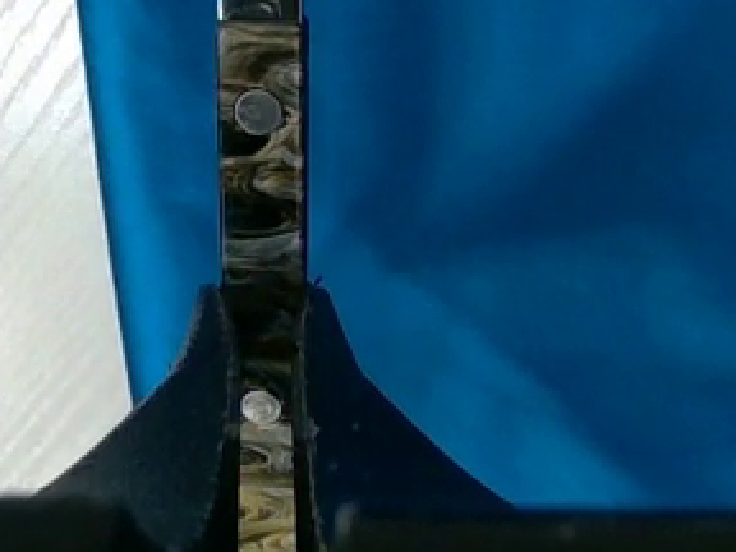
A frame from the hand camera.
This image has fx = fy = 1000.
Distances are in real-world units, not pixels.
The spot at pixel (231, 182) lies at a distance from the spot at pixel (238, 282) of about 15 mm.
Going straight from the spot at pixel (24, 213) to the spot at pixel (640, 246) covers 115 mm.
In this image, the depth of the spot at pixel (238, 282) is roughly 139 mm.
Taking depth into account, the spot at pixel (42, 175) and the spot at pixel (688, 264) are 118 mm apart.
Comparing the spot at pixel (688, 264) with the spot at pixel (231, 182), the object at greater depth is the spot at pixel (688, 264).
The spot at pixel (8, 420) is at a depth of 214 mm.
